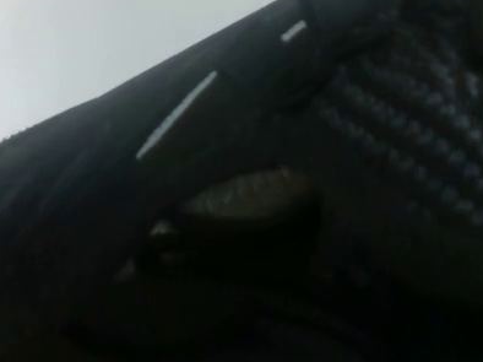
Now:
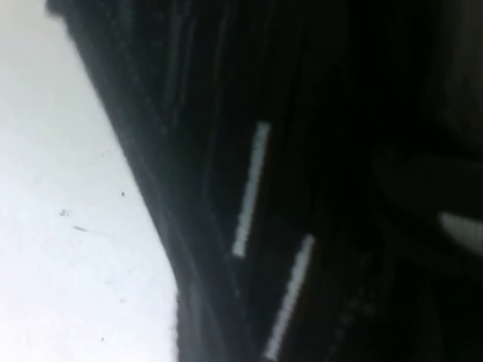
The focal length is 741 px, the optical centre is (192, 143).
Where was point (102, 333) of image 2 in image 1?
out of view
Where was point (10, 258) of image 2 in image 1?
out of view
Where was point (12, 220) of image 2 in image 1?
out of view
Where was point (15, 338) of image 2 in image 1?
out of view
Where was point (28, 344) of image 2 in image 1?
out of view
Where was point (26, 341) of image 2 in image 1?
out of view
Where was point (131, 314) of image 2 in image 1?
out of view
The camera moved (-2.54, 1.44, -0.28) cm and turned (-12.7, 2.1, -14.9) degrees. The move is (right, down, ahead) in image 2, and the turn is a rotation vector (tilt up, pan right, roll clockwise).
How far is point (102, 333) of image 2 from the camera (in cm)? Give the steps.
Same point in image 1: out of view, so can't triangulate
Estimated depth ≈ 42.8 cm
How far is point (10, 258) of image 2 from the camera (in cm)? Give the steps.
Same point in image 1: out of view, so can't triangulate
Estimated depth ≈ 43.5 cm
